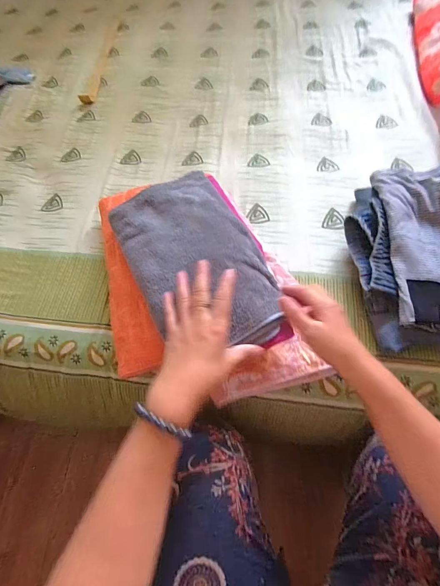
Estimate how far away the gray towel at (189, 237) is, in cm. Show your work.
Edges: (184, 175), (264, 345)
True size ≈ 28.5 cm
Size in pixels = √((264 - 184)² + (345 - 175)²) = 188 px
Focal length ≈ 300 px
Depth = focal length · true size / size in pixels = 300 · 28.5 / 188 = 45.5 cm
